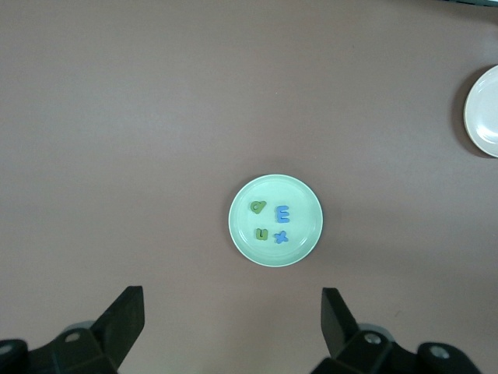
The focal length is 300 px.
1. What would you say the width of the green plate is?
around 19.9 centimeters
2. Estimate depth: the blue plus at (281, 237).
around 66.2 centimeters
